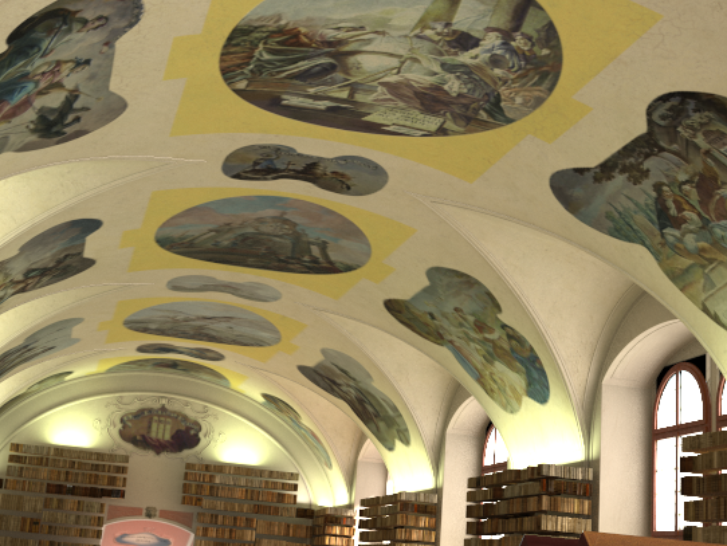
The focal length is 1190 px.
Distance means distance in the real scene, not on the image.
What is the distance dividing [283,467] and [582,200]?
72.8 feet

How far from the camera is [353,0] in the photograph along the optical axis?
12261 mm

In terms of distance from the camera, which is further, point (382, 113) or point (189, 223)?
point (189, 223)

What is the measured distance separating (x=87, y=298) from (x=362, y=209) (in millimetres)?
8153

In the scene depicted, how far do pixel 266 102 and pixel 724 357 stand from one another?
6752mm

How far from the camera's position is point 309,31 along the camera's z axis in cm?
1294

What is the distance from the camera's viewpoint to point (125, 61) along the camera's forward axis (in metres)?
12.7

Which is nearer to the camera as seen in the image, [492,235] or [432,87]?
[432,87]

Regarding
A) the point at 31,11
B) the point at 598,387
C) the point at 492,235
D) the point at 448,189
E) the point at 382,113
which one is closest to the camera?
the point at 31,11

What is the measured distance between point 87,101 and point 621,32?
5.93 metres

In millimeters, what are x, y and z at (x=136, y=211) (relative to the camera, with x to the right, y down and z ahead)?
(-3627, -984, 18816)

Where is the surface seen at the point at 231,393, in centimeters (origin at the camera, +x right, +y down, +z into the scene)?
(-404, 369, 3618)

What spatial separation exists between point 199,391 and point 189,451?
6.04ft

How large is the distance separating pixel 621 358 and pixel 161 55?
32.6ft

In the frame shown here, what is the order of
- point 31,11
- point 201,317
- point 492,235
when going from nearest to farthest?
point 31,11, point 492,235, point 201,317

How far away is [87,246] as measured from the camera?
2008 cm

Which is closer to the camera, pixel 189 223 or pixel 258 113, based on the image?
pixel 258 113

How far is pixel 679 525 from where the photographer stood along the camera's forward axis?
18.6m

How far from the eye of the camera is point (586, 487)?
19338 millimetres

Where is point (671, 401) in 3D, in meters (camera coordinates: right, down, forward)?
(4.94, 2.07, 19.37)

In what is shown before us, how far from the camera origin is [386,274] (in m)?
21.4

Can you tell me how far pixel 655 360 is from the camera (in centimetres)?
1959

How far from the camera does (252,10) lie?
12.3 meters
